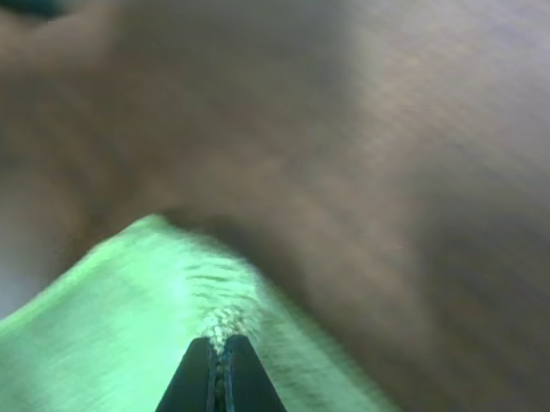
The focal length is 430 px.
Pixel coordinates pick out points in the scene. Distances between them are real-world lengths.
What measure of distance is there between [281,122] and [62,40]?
9.7 cm

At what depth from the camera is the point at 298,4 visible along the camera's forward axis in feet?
0.606

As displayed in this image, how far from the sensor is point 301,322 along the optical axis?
137 millimetres

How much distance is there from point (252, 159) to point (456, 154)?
73 mm

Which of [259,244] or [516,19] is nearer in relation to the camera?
[259,244]

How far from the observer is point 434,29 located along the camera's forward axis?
18.6cm

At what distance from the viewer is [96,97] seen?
6.27 inches

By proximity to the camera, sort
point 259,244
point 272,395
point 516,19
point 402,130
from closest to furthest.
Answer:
point 272,395
point 259,244
point 402,130
point 516,19

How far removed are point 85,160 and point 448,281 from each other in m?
0.131

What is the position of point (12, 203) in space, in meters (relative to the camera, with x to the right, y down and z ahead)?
(-0.093, -0.001, 0.141)

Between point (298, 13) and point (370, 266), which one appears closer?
point (370, 266)

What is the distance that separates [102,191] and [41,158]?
2.8 cm

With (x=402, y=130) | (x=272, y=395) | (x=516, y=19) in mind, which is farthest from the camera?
(x=516, y=19)

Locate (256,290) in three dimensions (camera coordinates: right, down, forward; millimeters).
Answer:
(-6, 27, 136)

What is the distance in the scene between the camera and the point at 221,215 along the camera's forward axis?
0.484 feet

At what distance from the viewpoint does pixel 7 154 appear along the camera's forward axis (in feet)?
0.482

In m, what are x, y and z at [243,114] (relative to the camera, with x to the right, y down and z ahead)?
(-0.012, -0.034, 0.163)

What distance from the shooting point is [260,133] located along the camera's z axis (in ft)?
0.526

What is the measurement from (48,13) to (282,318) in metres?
0.157

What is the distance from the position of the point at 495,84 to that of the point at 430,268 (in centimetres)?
8.1

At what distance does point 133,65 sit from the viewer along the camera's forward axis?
0.545 ft

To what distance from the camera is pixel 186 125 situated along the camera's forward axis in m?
0.159

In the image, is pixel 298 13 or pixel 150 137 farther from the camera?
pixel 298 13
